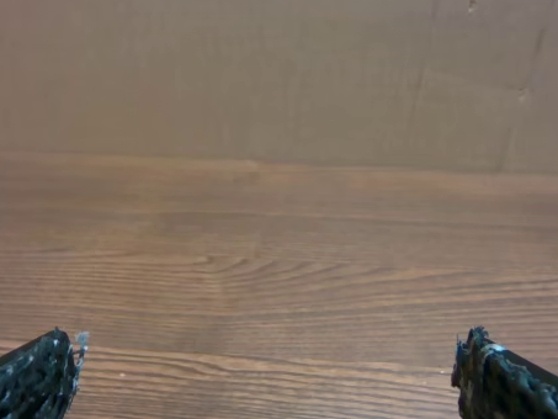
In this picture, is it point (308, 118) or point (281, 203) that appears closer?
point (281, 203)

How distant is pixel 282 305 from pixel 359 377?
9.2cm

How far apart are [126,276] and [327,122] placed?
0.362m

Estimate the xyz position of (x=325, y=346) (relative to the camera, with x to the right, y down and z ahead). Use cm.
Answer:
(3.6, 10.8, 31.2)

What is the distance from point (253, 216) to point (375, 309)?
0.193 metres

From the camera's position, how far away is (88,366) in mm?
290

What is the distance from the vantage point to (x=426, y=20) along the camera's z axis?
20.65 inches

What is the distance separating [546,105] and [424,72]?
18.3 cm

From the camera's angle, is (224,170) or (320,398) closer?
(320,398)

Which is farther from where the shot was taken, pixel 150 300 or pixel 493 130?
pixel 493 130

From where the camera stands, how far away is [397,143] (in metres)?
0.604

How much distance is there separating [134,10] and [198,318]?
430 millimetres

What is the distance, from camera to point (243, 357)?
300 mm

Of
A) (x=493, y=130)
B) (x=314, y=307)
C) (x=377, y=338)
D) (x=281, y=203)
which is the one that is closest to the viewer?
(x=377, y=338)

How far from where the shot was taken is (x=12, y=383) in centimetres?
7.2

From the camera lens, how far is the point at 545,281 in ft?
1.272

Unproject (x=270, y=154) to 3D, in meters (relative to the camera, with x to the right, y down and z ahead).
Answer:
(-0.014, -0.085, 0.623)

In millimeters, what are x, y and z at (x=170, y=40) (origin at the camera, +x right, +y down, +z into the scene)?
(-150, -234, 551)

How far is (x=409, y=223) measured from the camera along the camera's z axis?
1.555 ft

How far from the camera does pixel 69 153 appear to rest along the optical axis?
63.7cm

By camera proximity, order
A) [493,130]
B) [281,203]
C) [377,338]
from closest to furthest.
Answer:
[377,338]
[281,203]
[493,130]

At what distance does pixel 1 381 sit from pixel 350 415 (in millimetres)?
241

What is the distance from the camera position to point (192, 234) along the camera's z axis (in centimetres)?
44.4
